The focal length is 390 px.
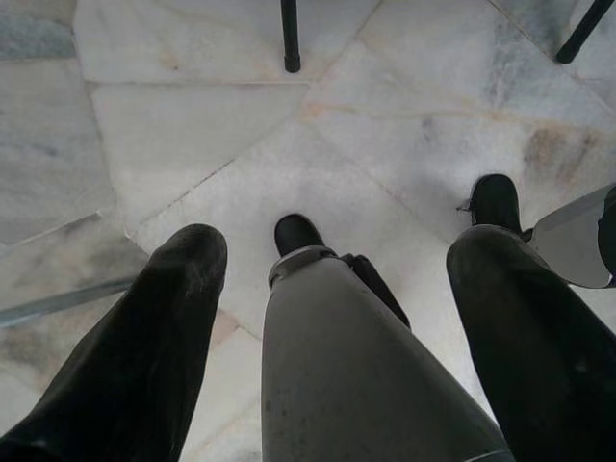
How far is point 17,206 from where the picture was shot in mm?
583

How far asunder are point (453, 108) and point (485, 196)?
0.142 meters

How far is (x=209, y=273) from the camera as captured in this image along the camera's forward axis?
86mm

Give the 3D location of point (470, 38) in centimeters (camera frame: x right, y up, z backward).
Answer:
(23.4, 28.5, -57.0)

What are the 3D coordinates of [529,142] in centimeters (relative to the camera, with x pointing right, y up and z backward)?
(33.3, 13.6, -59.1)

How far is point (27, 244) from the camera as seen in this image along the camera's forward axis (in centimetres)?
59.0

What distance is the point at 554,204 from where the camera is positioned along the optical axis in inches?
23.77

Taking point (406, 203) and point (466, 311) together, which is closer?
point (466, 311)

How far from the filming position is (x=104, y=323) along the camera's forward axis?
0.066 metres

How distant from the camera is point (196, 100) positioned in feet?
1.876

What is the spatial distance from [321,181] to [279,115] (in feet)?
0.382

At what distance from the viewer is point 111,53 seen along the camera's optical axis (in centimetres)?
56.1

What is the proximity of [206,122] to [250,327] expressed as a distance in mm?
321

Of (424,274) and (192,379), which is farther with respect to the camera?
(424,274)

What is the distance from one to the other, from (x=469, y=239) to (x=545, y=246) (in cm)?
37.3

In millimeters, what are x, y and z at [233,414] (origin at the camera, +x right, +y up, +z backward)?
(-126, -295, -629)

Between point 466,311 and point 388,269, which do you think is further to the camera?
point 388,269

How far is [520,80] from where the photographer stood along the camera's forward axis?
57.9 centimetres

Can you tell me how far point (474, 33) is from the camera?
0.569 metres

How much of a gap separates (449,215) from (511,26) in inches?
11.38

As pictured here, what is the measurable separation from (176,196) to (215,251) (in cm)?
53.0
